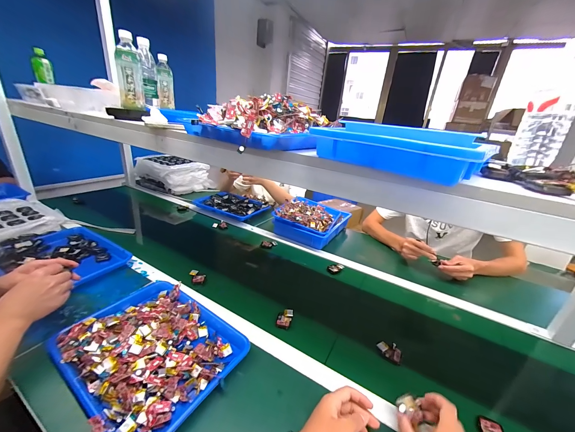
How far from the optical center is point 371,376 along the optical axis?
484mm

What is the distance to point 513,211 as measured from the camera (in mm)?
290

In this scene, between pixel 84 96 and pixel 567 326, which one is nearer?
pixel 567 326

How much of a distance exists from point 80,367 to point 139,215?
3.729 feet

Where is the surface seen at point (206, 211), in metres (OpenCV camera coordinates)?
(-0.368, -0.022, 1.106)

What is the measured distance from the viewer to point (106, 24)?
40.72 inches

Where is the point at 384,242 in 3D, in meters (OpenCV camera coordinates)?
(0.390, 0.107, 0.971)

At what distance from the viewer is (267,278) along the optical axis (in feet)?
4.996

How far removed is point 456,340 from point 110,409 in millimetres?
1203

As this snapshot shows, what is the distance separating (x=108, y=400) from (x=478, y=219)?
0.618 meters

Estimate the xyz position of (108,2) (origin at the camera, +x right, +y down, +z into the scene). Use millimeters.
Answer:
(-764, -908, 1031)

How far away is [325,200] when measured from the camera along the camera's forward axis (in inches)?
107.88

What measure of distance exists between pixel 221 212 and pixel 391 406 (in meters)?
0.888

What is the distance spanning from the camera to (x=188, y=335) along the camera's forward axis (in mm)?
519

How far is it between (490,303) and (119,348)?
45.74 inches

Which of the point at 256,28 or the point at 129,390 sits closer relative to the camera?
the point at 129,390

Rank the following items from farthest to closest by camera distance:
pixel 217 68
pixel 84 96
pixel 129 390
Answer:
pixel 217 68 > pixel 84 96 > pixel 129 390

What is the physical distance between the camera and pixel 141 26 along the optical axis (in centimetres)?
130.8

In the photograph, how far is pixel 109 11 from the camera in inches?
41.09

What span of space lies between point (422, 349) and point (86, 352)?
1201 mm

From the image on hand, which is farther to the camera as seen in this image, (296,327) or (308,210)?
(308,210)

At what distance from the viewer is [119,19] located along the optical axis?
114.5cm

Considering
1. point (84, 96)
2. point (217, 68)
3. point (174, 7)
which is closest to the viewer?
point (84, 96)
